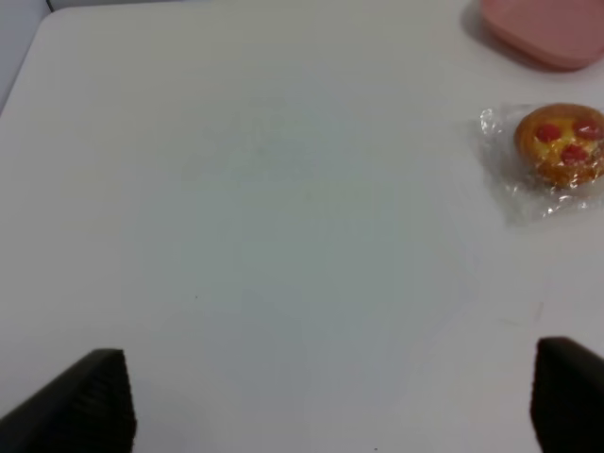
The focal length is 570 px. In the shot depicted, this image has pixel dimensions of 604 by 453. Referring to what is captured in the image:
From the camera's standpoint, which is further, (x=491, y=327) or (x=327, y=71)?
(x=327, y=71)

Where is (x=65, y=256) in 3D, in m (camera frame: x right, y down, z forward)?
(-0.167, 0.023, 0.411)

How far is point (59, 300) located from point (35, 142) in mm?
164

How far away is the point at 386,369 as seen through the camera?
34.5cm

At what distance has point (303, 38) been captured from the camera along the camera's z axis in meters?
0.561

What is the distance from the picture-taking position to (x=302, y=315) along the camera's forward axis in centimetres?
37.1

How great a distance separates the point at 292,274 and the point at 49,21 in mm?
407

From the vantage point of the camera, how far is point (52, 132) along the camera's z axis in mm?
492

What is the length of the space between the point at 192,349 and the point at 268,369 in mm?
51

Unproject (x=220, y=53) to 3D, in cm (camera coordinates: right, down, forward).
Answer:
(-7.7, -16.2, 55.1)

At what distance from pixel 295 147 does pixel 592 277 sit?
235 mm

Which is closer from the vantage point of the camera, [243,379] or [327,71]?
[243,379]

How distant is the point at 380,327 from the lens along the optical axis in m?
0.363

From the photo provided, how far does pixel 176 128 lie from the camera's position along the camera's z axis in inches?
19.20

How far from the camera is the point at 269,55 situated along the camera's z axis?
546 mm

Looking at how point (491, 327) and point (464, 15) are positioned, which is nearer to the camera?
point (491, 327)

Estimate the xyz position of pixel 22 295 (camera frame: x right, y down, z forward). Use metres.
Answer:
(-0.189, 0.049, 0.393)

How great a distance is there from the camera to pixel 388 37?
1.827ft

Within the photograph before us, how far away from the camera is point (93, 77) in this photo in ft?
1.754

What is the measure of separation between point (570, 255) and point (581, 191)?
6.0 cm

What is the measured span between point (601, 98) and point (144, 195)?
0.390m
